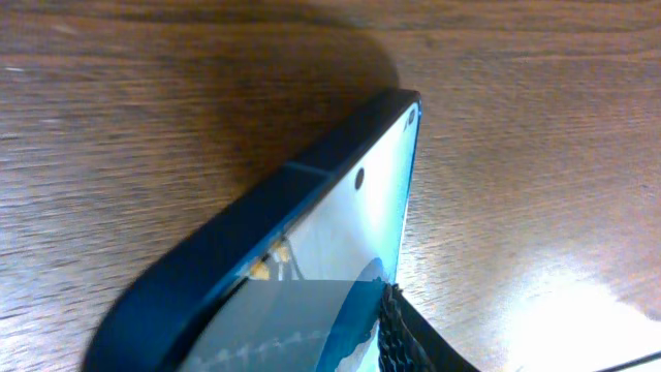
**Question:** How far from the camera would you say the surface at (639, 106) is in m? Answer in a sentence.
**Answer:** The depth is 0.123 metres.

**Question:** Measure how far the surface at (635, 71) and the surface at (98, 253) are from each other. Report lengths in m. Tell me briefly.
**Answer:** Roughly 0.166 metres in a straight line.

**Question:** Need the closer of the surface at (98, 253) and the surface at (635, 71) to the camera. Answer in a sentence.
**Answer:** It's the surface at (98, 253).

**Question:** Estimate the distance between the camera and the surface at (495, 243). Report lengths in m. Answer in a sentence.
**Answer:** It's 0.131 metres away.

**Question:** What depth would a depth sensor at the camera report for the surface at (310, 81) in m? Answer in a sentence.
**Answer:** That's 0.071 metres.

